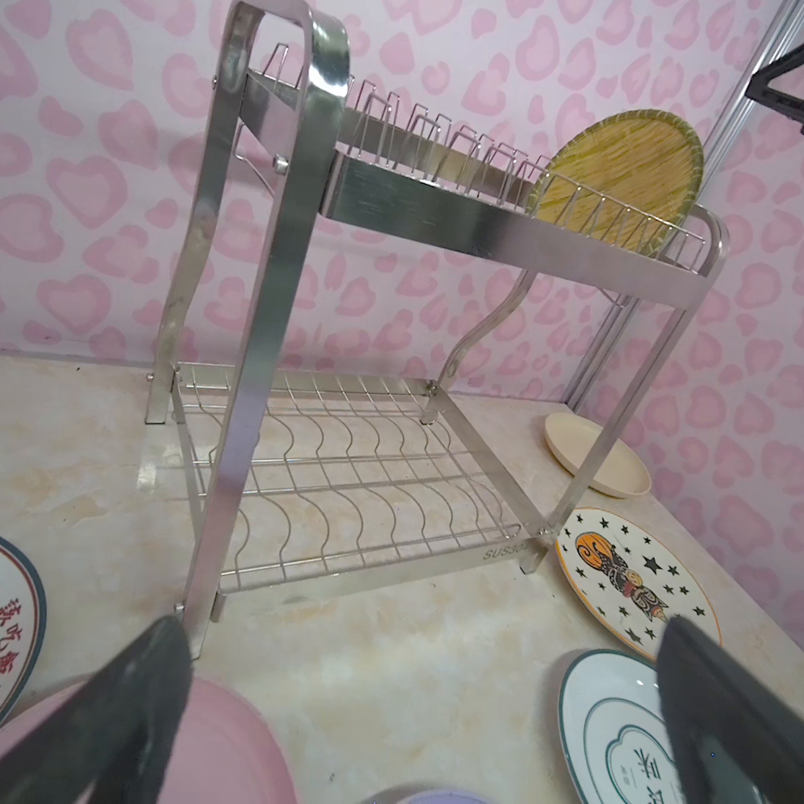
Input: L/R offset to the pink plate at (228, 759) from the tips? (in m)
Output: 0.126 m left
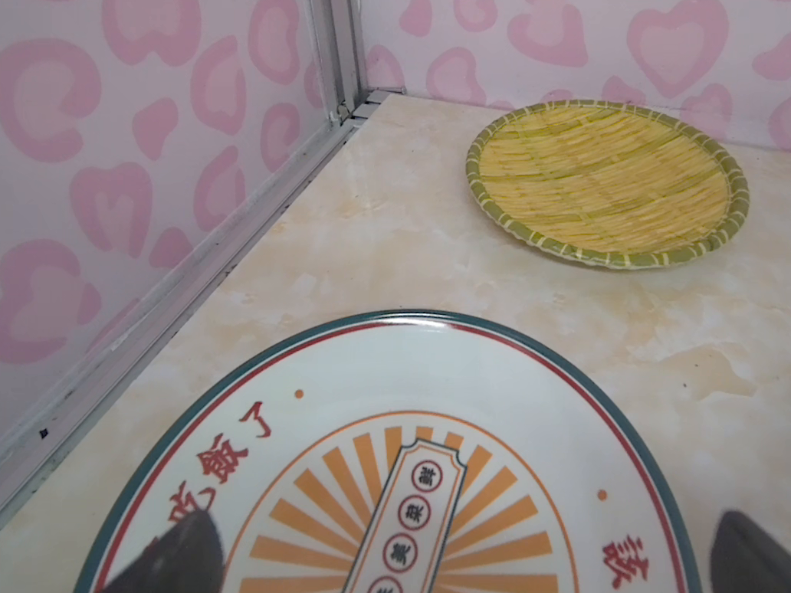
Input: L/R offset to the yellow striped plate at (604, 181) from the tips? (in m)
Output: 0.104 m right
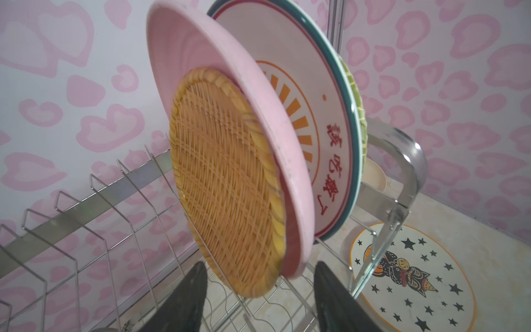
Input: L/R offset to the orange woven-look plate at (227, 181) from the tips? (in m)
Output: 0.023 m left
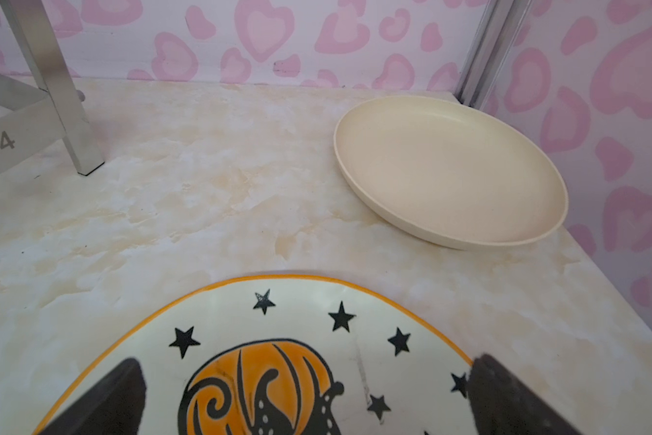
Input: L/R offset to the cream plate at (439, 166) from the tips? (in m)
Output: 0.135 m right
